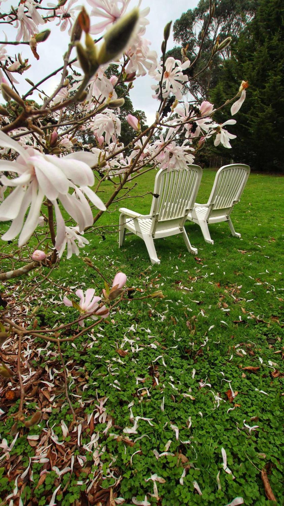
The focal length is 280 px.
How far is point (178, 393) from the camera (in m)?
0.708
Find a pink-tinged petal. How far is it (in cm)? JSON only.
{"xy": [31, 215], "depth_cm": 26.0}
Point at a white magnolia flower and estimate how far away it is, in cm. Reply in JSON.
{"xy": [171, 77], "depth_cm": 49.2}
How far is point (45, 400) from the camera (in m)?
0.699
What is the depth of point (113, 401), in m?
0.685
